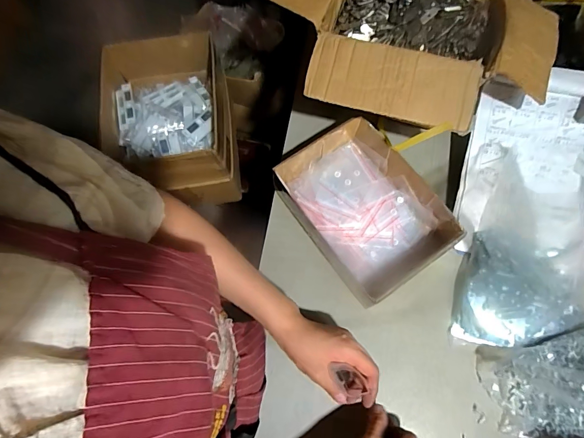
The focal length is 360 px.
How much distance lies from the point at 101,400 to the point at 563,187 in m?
0.66

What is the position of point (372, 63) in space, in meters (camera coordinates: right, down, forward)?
(0.112, -0.216, 0.504)

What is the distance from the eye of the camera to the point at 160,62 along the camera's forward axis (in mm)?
850

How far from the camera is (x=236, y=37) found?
3.389ft

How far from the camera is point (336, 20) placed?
0.62 m

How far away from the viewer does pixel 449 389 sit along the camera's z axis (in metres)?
0.52

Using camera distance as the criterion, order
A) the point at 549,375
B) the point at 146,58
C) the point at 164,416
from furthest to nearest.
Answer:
the point at 146,58, the point at 549,375, the point at 164,416

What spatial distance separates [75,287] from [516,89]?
2.162 feet

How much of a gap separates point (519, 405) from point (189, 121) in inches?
29.91

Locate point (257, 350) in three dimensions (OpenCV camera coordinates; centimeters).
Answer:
(-4.2, 16.1, 44.4)

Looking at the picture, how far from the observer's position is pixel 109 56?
2.580ft

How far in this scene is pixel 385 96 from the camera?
0.50m

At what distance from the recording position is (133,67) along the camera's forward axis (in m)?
0.84

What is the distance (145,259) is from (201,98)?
2.055 ft

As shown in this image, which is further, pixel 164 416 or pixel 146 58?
pixel 146 58

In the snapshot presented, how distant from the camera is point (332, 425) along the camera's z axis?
1.913ft

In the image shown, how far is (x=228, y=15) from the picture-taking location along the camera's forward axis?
1.07m

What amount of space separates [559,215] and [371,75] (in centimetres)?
36.1

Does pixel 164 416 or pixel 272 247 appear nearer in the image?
pixel 164 416

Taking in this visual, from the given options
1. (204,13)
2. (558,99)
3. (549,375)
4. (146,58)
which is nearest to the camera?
(549,375)

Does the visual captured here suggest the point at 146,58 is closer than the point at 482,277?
No

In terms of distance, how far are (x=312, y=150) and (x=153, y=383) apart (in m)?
0.41

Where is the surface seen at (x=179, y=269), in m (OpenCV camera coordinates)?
(-0.097, 0.043, 0.313)
